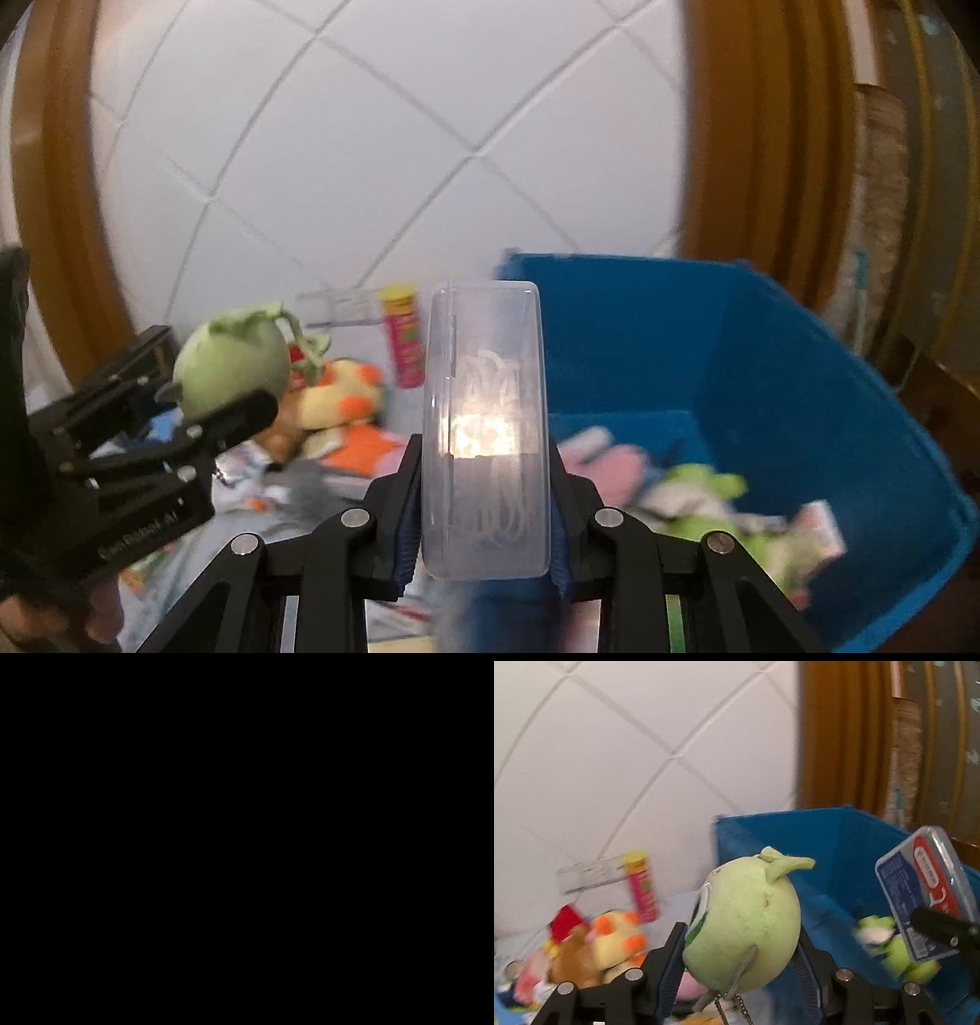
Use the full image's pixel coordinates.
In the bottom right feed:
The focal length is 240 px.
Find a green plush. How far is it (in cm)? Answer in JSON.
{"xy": [742, 923], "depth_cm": 8.5}
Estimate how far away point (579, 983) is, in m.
0.337
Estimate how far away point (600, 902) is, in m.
0.682
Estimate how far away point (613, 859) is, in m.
0.649
